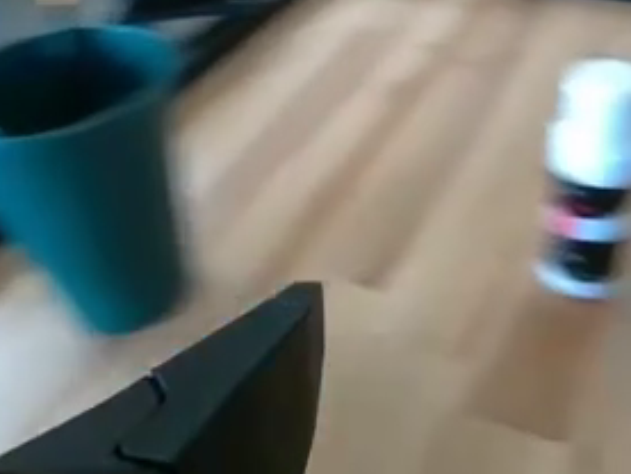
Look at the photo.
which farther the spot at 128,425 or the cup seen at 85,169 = the cup seen at 85,169
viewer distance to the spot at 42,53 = 304 millimetres
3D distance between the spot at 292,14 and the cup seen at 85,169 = 330 millimetres
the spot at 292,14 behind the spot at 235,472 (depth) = 475 millimetres
